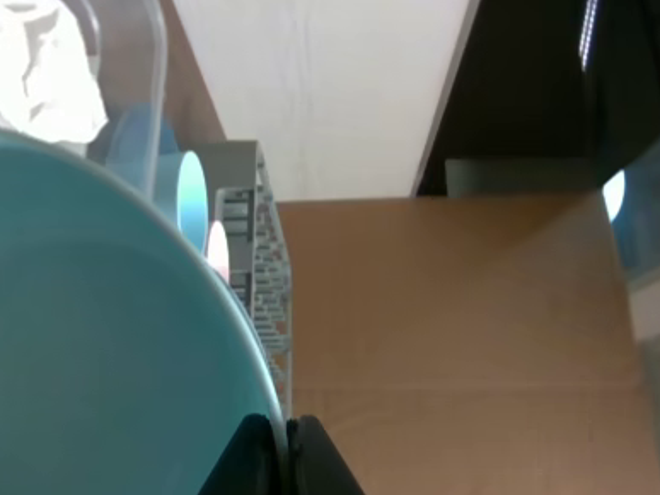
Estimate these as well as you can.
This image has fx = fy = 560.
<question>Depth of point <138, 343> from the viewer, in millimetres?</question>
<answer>125 mm.</answer>
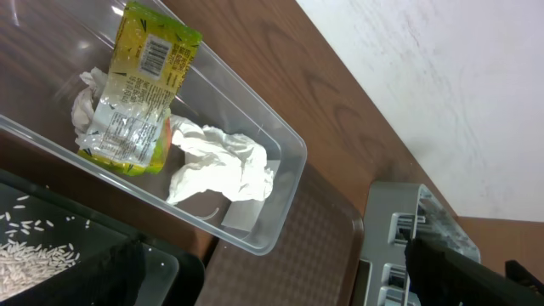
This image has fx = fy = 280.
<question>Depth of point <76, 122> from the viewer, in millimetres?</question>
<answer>216 mm.</answer>
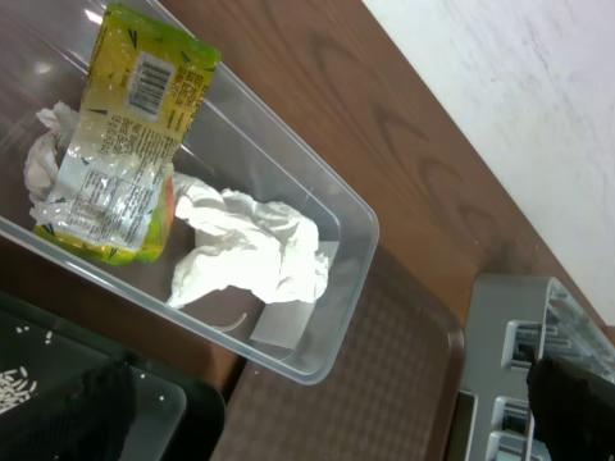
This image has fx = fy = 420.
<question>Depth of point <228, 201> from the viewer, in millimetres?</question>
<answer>305 mm.</answer>
